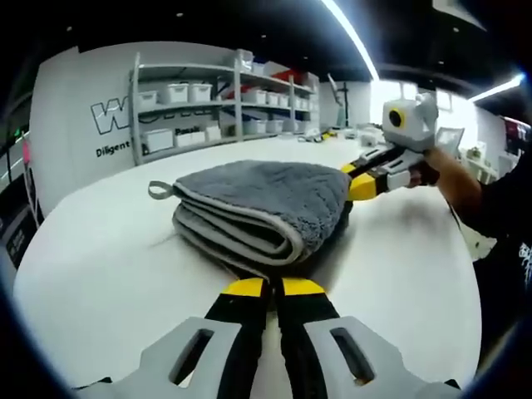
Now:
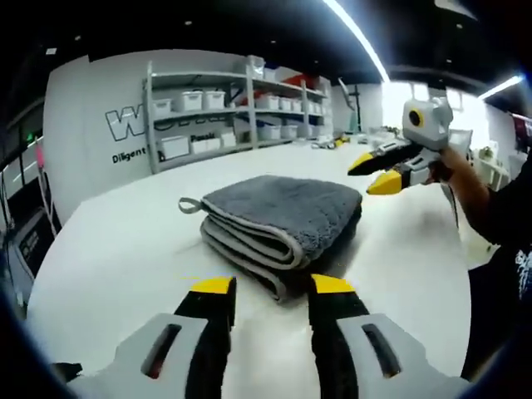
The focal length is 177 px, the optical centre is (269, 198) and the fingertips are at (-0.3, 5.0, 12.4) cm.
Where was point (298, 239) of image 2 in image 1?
[297, 227]
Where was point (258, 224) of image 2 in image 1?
[242, 208]
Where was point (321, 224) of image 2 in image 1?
[320, 211]
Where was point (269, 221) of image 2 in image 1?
[256, 205]
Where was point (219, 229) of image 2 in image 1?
[194, 216]
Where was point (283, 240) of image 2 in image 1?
[277, 228]
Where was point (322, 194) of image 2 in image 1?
[315, 176]
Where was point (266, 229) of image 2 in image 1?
[253, 214]
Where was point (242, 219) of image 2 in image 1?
[222, 202]
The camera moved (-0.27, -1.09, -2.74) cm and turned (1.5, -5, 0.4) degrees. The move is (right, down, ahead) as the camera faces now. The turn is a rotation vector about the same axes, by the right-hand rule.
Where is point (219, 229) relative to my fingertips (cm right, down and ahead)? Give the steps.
Match in image 1: (194, 216)
Lens distortion: small
Without the rotation = (194, 216) rotated by (-1.5, 5, -0.4) degrees = (212, 220)
Disparity in y = 220 − 229 = -9 px, too small to triangulate
Depth by eye ≈ 21.2 cm
Right of the camera ≈ -6.2 cm
Down from the camera ≈ 3.7 cm
From the fingertips = (right, down, depth) − fingertips = (-6.2, 3.7, 21.2) − (-0.3, 5.0, 12.4) = (-5.9, -1.3, 8.8) cm
Would closing now pinch that exact spot? no
